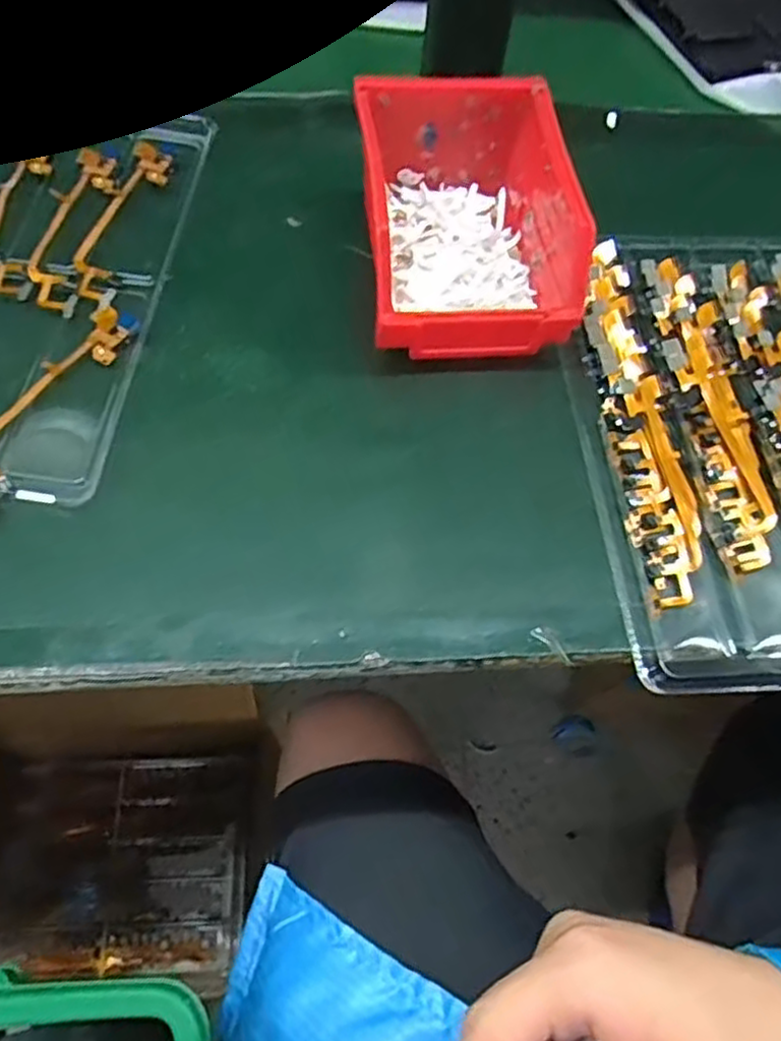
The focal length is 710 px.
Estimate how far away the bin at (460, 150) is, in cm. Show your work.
Opposite edges: (474, 78), (474, 359)
Physical span ≈ 15.4 cm
Span in pixels = 359 − 78 = 281 px
Depth = focal length × physical span ÷ span in pixels = 710 × 15.4 ÷ 281 = 38.9 cm
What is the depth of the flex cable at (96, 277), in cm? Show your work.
Opposite edges: (154, 144), (83, 298)
Physical span ≈ 9.8 cm
Span in pixels = √((154 − 83)² + (298 − 144)²) = 170 px
Depth = focal length × physical span ÷ span in pixels = 710 × 9.8 ÷ 170 = 40.9 cm
